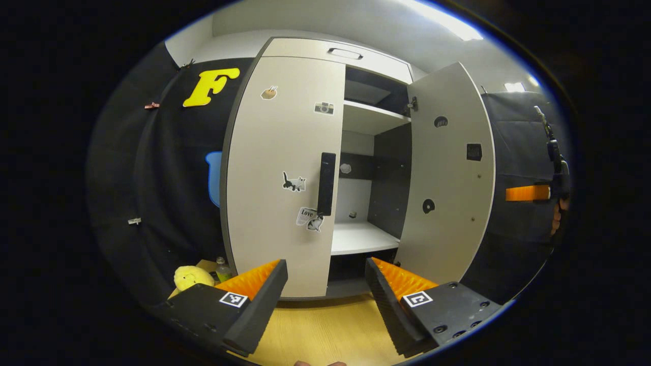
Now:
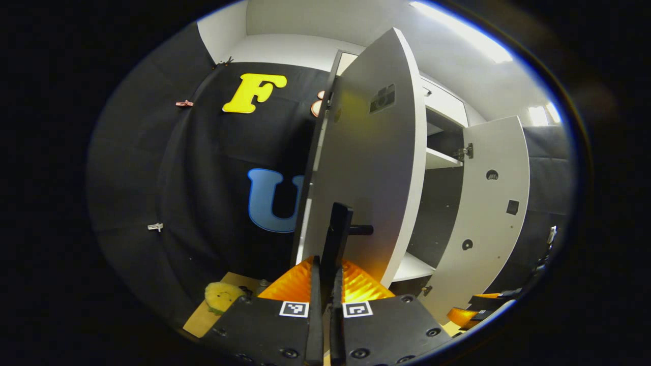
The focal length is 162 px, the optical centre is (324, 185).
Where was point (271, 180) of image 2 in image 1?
hidden
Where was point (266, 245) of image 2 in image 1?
hidden
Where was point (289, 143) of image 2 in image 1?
hidden
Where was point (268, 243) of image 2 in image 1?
hidden
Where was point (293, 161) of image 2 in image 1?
hidden
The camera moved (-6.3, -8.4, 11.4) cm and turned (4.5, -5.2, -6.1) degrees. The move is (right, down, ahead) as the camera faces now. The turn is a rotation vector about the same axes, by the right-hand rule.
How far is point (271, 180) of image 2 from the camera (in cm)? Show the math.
Same point in image 1: hidden, so can't triangulate
Estimated depth ≈ 59.6 cm
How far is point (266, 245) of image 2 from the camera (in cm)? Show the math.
Same point in image 1: hidden, so can't triangulate
Estimated depth ≈ 59.3 cm
